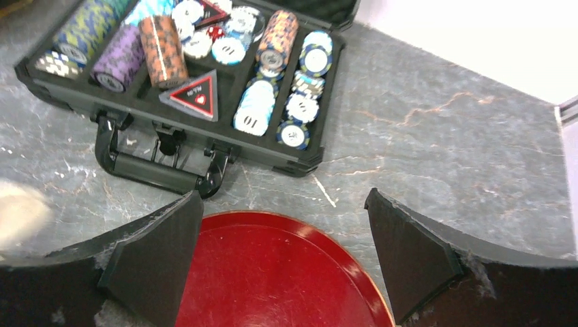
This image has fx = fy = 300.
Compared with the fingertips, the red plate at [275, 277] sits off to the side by 0.011 m left.
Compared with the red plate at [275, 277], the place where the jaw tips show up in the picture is higher.
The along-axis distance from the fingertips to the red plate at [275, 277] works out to 0.022 m.
